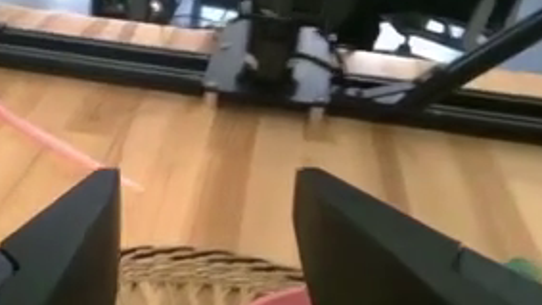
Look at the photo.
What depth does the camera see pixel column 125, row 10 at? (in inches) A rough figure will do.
103 in
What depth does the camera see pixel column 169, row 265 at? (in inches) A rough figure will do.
17 in
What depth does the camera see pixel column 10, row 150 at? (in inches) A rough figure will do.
21 in
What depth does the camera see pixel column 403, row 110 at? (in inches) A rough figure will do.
26 in
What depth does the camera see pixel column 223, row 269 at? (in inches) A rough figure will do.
17 in
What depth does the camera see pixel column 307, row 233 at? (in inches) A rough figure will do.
4 in
